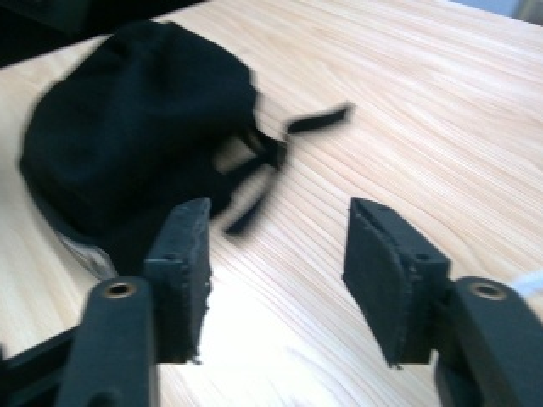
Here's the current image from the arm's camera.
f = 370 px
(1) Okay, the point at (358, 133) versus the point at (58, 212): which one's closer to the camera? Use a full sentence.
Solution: Of the point at (358, 133) and the point at (58, 212), the shallower in depth is the point at (58, 212).
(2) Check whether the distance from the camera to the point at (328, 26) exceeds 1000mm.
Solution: No.
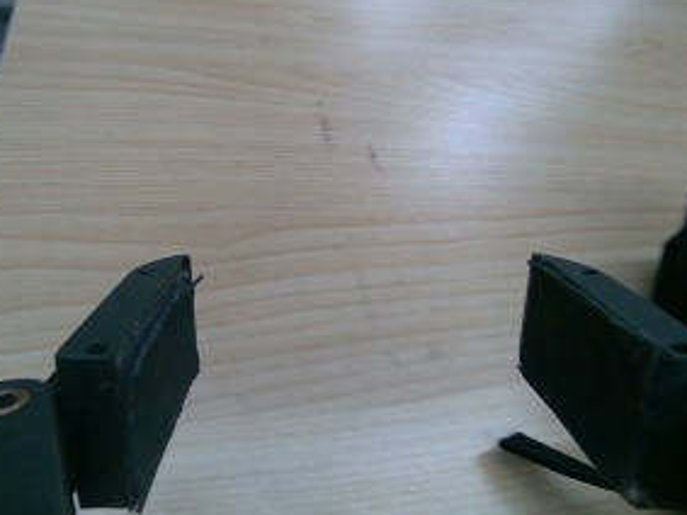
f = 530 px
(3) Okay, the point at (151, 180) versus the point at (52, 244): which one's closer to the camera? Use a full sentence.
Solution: Of the point at (151, 180) and the point at (52, 244), the shallower in depth is the point at (52, 244).
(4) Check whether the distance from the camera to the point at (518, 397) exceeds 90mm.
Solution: Yes.
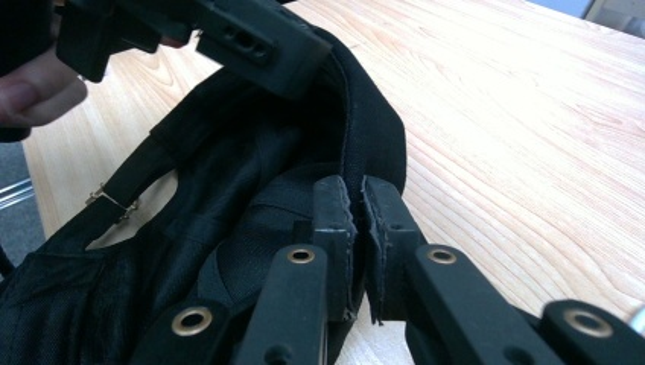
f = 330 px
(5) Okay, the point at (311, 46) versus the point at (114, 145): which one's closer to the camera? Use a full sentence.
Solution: Of the point at (311, 46) and the point at (114, 145), the shallower in depth is the point at (311, 46).
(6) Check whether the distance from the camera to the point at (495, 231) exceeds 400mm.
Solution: No.
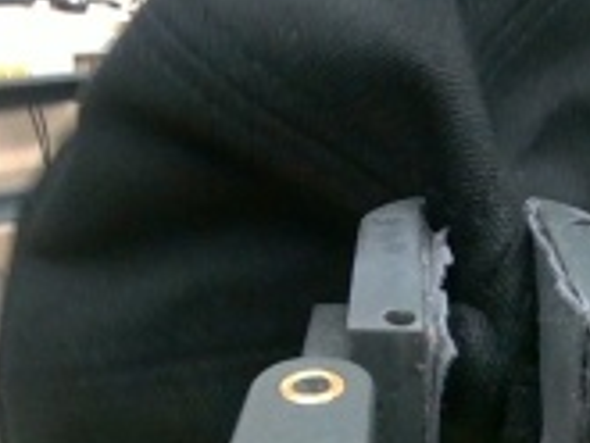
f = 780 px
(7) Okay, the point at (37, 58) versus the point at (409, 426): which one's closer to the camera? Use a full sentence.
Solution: Of the point at (37, 58) and the point at (409, 426), the shallower in depth is the point at (409, 426).
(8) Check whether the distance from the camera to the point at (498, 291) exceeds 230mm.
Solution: No.
